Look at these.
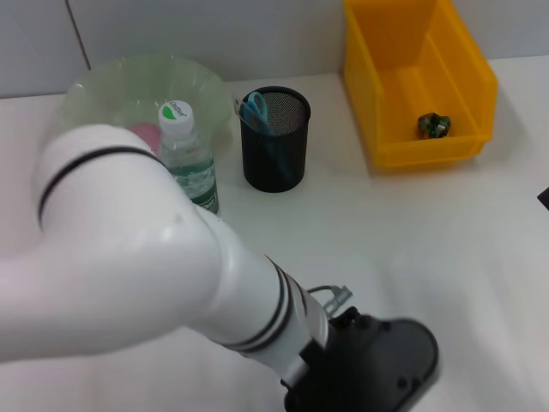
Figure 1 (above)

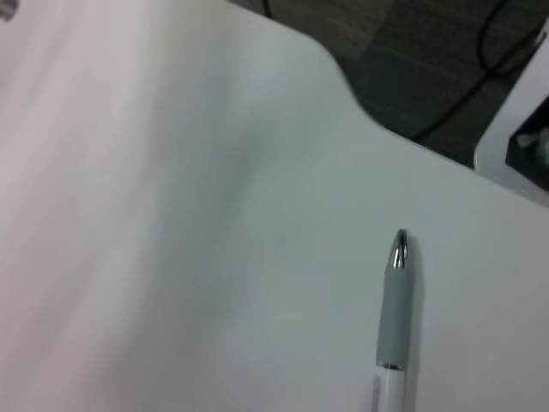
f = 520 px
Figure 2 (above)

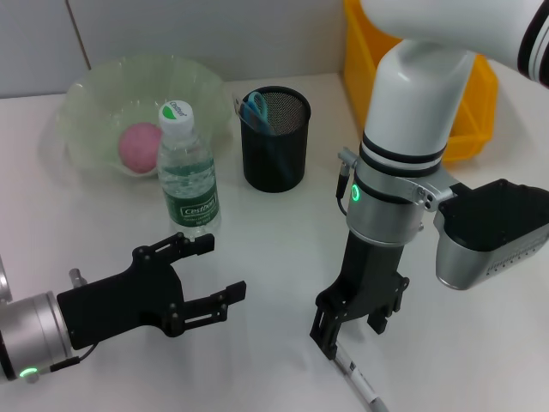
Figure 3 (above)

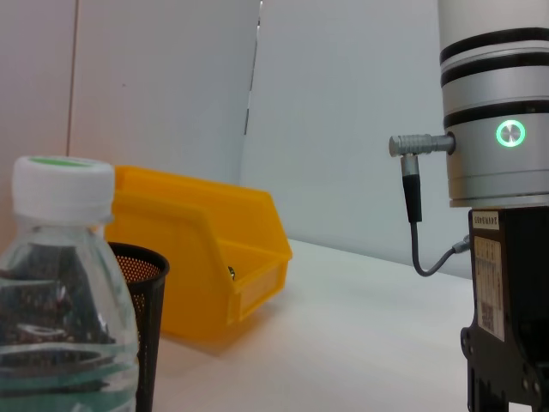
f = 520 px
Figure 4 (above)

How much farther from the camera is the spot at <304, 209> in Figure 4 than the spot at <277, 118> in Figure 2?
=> 0.602 m
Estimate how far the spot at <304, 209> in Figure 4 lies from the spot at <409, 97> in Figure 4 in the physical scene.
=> roughly 0.240 m
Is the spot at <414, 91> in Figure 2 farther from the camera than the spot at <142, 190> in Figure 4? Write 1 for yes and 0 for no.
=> 1
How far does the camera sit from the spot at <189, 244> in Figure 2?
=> roughly 0.274 m
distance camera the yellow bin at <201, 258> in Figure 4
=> roughly 0.425 m
